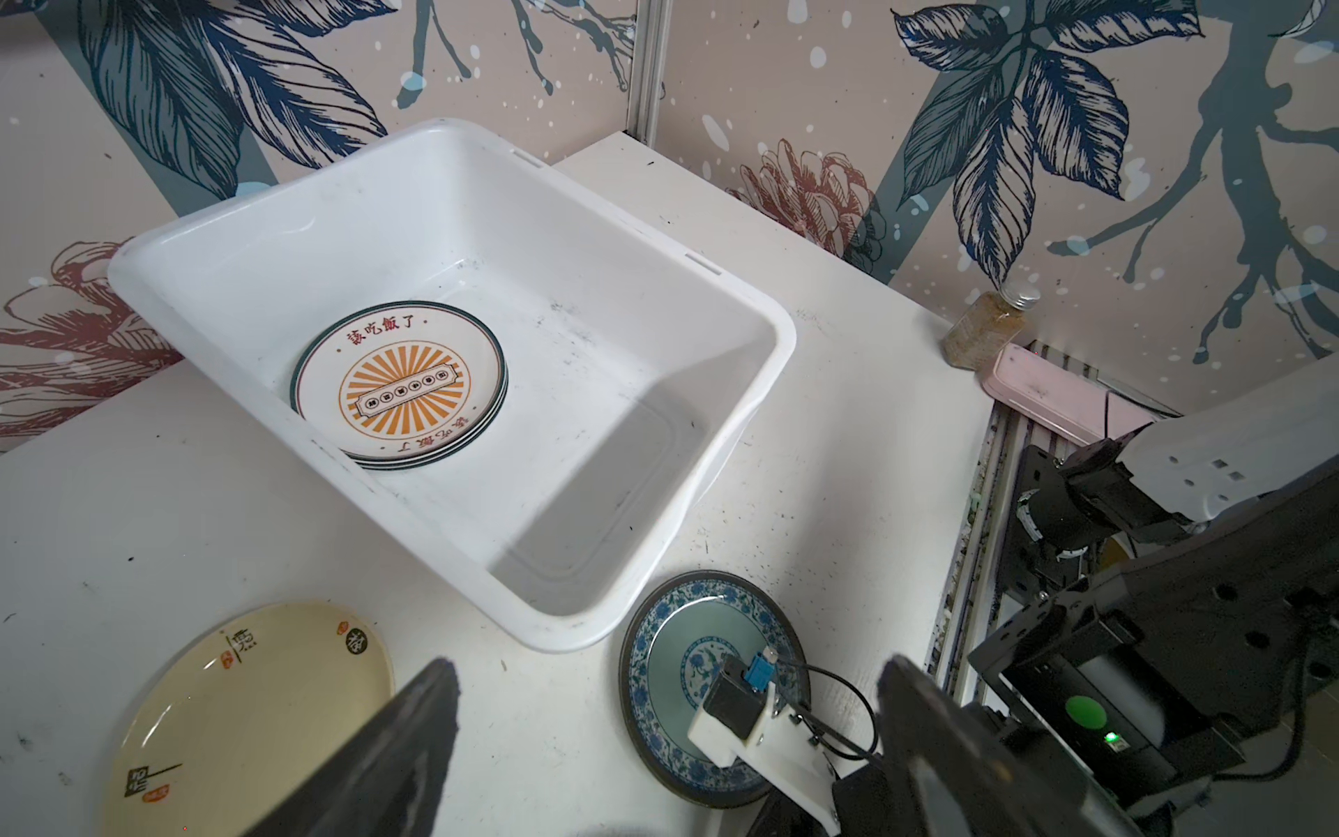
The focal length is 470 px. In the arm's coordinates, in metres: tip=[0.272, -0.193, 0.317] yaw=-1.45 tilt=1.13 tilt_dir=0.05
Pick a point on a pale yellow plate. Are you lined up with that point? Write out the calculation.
Pale yellow plate: at (246, 725)
Going straight down, the gripper lands at: (600, 764)
Gap right in the image ≈ -0.235 m
Gap up in the image ≈ 0.020 m
Image right, in the arm's axes = (cos(yaw), sin(yaw)) = (cos(-1.45), sin(-1.45)) = (0.121, -0.993)
Image up, in the arm's axes = (-sin(yaw), cos(yaw)) = (0.993, 0.121)
Move = gap right · image right + gap up · image up = -0.235 · (0.121, -0.993) + 0.020 · (0.993, 0.121) = (-0.009, 0.236) m
New position = tip + move = (0.272, -0.193) + (-0.009, 0.236) = (0.263, 0.043) m
Length of the move = √((-0.009)² + 0.236²) = 0.236 m
Lined up (within 0.02 m)? 0.236 ≥ 0.02, so no
